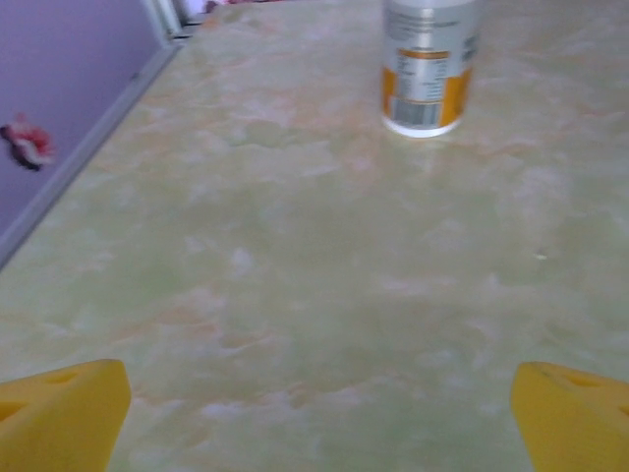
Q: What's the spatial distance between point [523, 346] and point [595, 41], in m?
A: About 0.249 m apart.
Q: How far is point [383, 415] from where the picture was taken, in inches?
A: Roughly 5.5 in.
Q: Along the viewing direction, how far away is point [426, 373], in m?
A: Roughly 0.147 m.
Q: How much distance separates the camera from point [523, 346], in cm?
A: Depth: 14.8 cm.
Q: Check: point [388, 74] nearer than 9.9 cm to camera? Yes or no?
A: No.
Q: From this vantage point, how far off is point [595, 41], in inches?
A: About 10.7 in from the camera.
